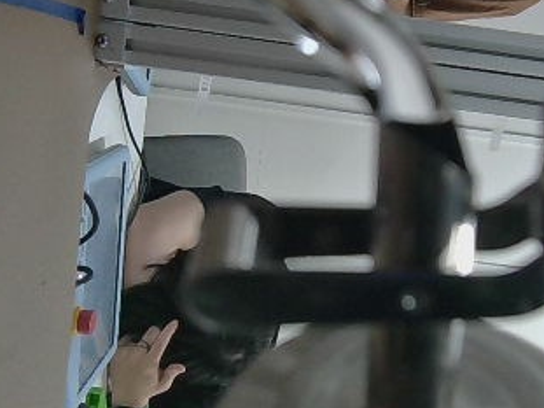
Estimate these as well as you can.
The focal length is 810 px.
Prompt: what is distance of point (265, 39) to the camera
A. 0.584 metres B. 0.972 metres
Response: A

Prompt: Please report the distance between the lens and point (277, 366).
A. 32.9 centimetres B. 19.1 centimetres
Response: B

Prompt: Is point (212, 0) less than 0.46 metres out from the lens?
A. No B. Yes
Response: A

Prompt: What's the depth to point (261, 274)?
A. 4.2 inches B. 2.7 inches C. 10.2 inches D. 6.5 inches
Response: D

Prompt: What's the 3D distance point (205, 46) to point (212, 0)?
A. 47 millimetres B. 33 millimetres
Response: B

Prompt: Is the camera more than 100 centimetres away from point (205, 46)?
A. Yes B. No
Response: B

